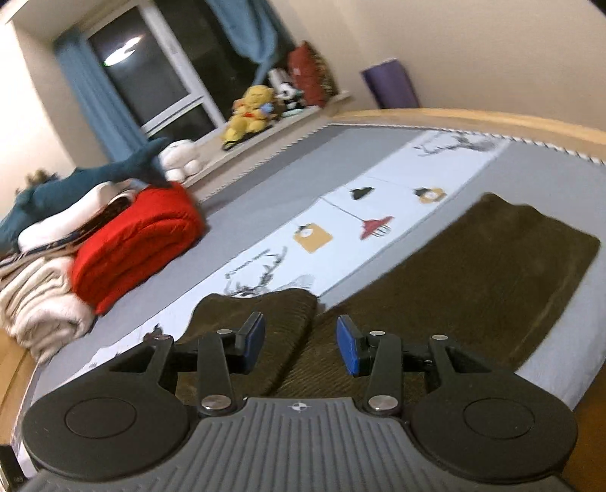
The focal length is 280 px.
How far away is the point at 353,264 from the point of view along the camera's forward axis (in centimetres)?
45.5

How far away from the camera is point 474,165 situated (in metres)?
0.49

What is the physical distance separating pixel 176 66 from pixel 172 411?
7.816ft

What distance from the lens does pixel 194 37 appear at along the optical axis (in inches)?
63.26

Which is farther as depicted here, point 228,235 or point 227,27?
point 227,27

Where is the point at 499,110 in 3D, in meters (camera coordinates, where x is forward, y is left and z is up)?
(0.808, -0.787, 0.569)

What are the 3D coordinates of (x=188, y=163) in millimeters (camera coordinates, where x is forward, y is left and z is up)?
(1338, 577, 471)

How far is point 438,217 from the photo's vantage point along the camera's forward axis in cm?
43.6

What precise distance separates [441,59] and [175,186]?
1.27 m

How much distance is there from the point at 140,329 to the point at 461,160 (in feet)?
2.92

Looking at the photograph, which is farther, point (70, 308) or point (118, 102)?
point (118, 102)

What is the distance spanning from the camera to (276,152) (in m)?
1.40

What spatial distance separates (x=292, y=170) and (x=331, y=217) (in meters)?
0.49

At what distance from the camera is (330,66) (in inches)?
49.22

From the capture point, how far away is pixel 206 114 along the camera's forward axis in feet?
6.38

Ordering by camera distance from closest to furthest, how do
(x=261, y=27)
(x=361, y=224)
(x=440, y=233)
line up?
(x=440, y=233)
(x=361, y=224)
(x=261, y=27)

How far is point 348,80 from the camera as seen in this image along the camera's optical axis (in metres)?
1.31
